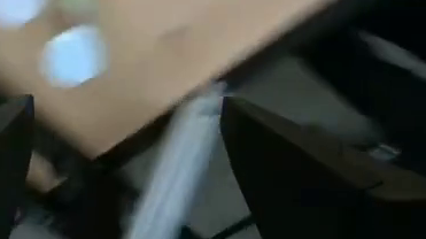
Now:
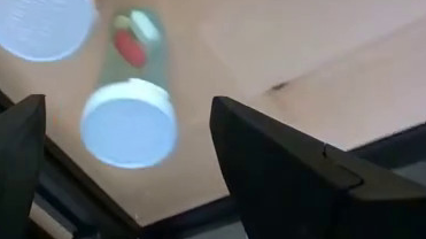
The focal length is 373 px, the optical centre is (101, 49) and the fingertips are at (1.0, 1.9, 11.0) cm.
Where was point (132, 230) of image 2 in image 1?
[87, 160]
